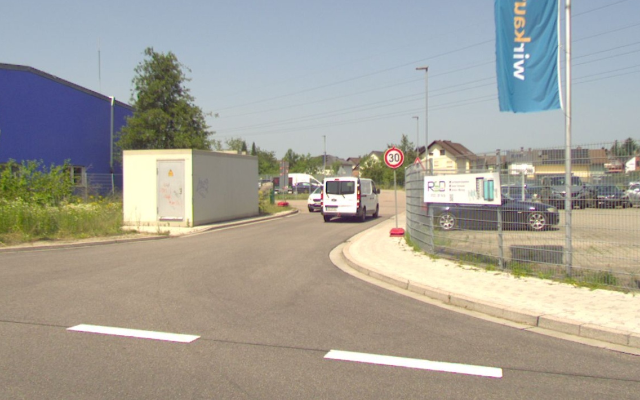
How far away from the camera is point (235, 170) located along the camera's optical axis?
81.8 ft

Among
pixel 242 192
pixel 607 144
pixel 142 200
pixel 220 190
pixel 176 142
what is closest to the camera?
pixel 607 144

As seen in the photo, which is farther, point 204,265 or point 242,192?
point 242,192

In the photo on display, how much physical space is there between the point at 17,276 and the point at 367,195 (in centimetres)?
1722

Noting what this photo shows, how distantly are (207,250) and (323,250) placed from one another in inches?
126

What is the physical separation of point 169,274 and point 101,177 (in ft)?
89.5

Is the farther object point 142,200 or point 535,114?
point 142,200

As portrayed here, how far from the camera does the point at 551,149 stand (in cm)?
896

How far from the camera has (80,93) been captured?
1315 inches

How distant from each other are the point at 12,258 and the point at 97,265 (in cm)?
333

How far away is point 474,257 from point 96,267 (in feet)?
26.2

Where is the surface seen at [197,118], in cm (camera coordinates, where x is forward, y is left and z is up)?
(3509, 776, 503)

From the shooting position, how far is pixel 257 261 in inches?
520

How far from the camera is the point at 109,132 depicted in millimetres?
36137

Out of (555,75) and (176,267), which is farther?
(176,267)

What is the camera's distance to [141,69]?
113 ft

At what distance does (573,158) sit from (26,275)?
9.93 metres

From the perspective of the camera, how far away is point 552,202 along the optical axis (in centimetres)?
904

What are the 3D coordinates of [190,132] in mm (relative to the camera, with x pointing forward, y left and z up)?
(36205, 8426, 4297)

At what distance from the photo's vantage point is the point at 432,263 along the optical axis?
11.6 m

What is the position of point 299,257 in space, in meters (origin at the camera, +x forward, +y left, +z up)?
(14.06, 0.52, -1.39)

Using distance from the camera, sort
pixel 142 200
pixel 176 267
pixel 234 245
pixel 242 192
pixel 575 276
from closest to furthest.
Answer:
1. pixel 575 276
2. pixel 176 267
3. pixel 234 245
4. pixel 142 200
5. pixel 242 192

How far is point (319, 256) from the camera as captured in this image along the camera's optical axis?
560 inches
